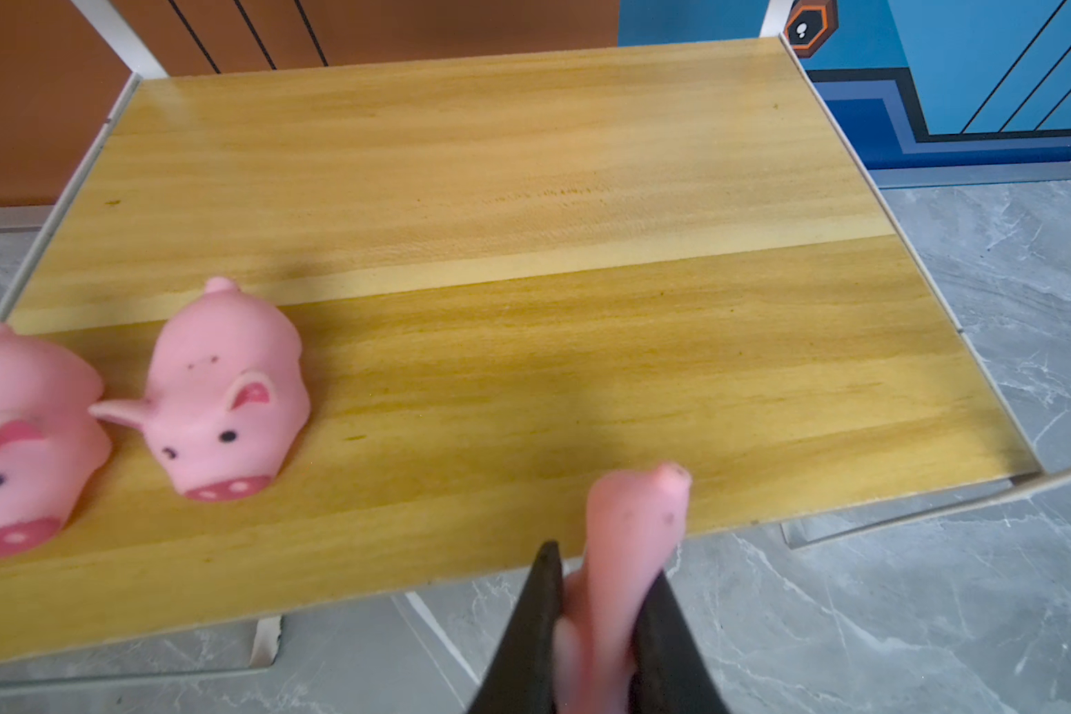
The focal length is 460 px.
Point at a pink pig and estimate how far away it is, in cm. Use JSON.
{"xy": [219, 417], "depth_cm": 10.2}
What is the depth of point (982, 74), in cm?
37.8
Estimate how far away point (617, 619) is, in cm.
7.4
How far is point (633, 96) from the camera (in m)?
0.201
